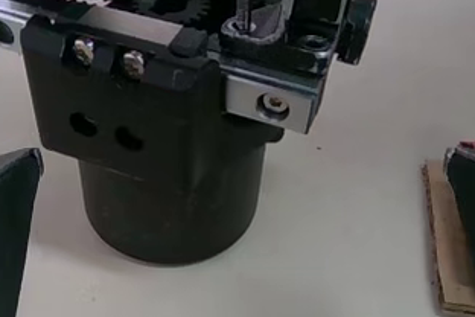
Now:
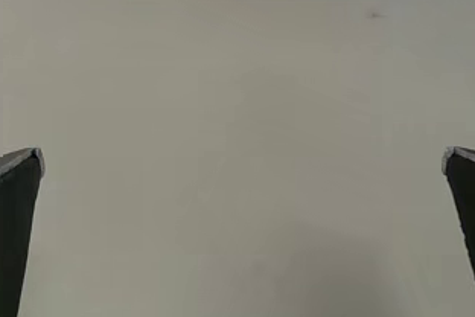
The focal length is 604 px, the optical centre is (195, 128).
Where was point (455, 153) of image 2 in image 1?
on the gripper
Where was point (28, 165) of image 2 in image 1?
on the gripper
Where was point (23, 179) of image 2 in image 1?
on the gripper
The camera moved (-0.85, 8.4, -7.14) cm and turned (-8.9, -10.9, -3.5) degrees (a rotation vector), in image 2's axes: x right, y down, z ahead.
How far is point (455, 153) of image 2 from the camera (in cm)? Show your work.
Match in image 1: it moves with the camera, so can't triangulate
Depth ~ 9.9 cm
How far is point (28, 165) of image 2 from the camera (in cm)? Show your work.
Match in image 1: it moves with the camera, so can't triangulate
Depth ~ 9.3 cm
